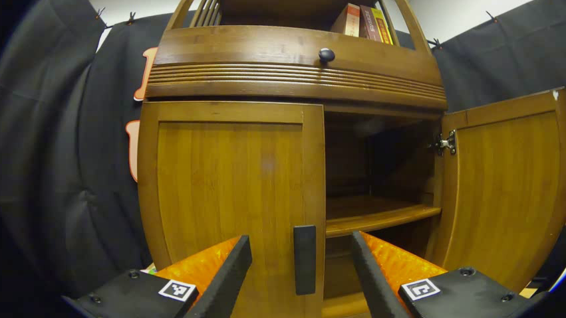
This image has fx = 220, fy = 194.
### please estimate depth for the spot at pixel (414, 136)
Maybe 44.4 cm.

### how far apart the spot at pixel (452, 25) and the shoe cabinet seen at (286, 164)
I get 185.0 cm.

### How much more distant from the viewpoint is the spot at pixel (379, 194) than the spot at pixel (233, 129)?
32.3 cm more distance.

### Camera distance of the shoe cabinet seen at (286, 164)?
30.3 cm or so.

### If I'm looking through this camera, how far away is the spot at pixel (234, 198)?
The depth is 29.4 cm.

### Is the spot at pixel (452, 25) or is the spot at pixel (226, 180) the farther one from the camera?
The more distant is the spot at pixel (452, 25).

### Quick one: depth of the spot at pixel (282, 127)?
It's 29.8 cm away.

